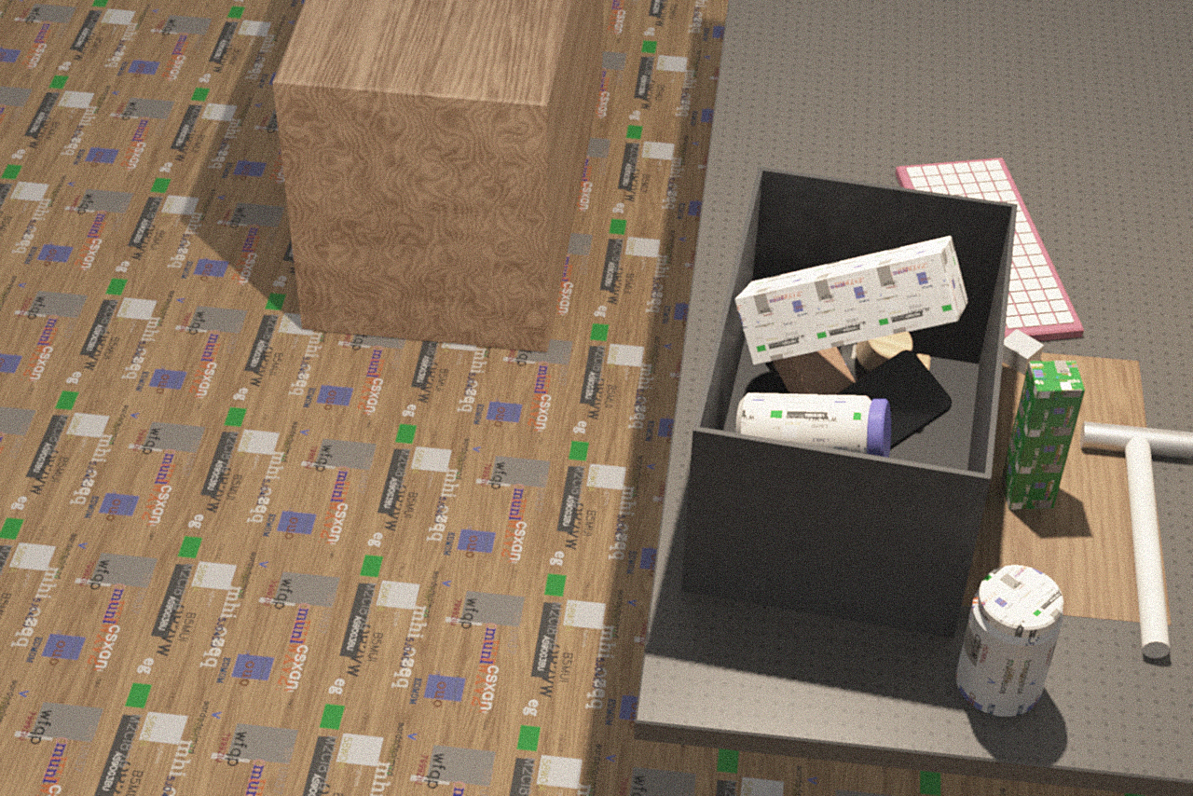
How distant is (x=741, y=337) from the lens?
2096 mm

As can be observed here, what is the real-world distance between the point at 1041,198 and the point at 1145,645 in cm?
67.3

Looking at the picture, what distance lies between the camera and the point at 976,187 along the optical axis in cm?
232.1

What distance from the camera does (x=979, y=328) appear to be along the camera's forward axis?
82.57 inches

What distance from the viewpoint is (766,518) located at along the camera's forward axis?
5.946ft

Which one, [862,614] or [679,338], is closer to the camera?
[862,614]

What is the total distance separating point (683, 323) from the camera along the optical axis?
3284mm

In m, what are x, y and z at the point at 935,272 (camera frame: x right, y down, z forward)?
(0.305, -0.113, 1.798)

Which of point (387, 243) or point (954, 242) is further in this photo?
point (387, 243)

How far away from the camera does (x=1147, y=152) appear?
240.3 cm

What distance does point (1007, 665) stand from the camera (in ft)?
5.753

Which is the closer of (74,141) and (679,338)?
(679,338)

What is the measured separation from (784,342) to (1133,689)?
1.480 feet

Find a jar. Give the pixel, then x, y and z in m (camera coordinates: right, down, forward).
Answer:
(1009, 640), at (0.358, 0.210, 1.733)

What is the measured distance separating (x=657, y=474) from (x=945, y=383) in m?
0.982

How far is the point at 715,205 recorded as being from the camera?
231.8 centimetres

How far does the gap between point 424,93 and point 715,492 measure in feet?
4.138

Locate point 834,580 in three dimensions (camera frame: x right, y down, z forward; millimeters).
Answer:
(220, 169, 1851)
